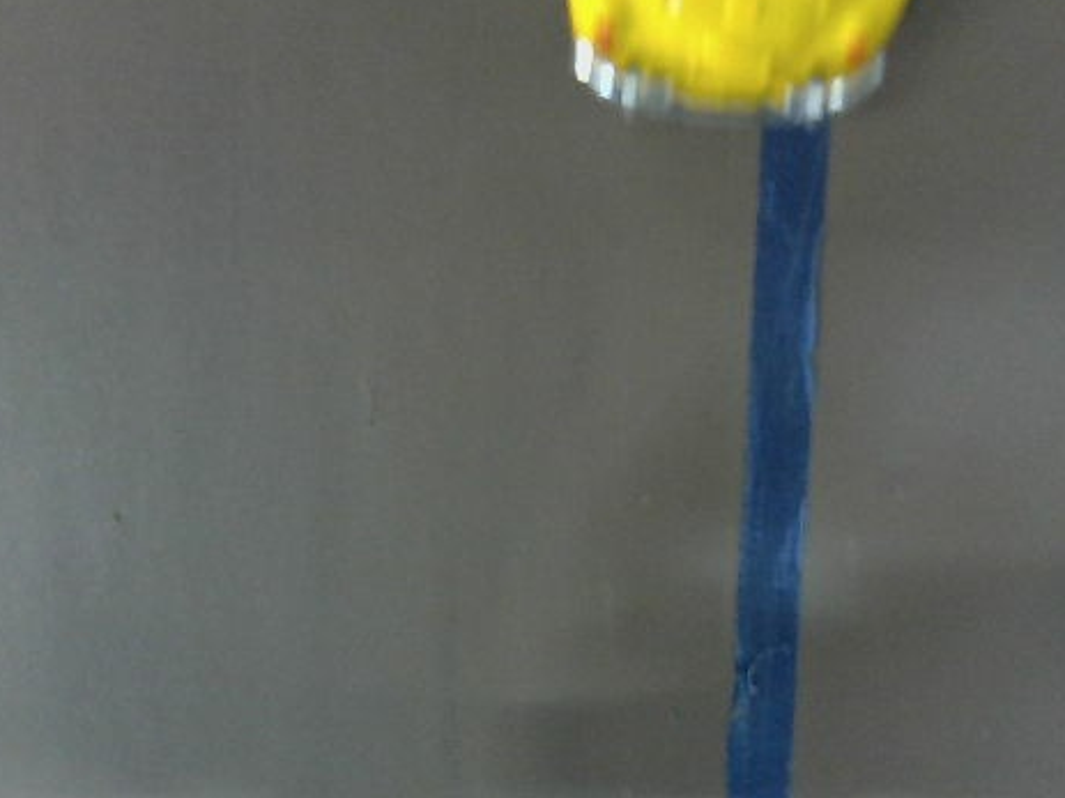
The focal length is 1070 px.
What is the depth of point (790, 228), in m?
0.17
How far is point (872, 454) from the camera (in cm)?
17.1
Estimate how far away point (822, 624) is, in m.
0.18
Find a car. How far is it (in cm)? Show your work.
Position in the image: (769, 26)
Edges: (571, 27), (895, 27)
Apparent size = 895 − 571 = 324 px
Physical size ≈ 4.5 cm
Depth = focal length × physical size ÷ apparent size = 1070 × 4.5 ÷ 324 = 14.9 cm
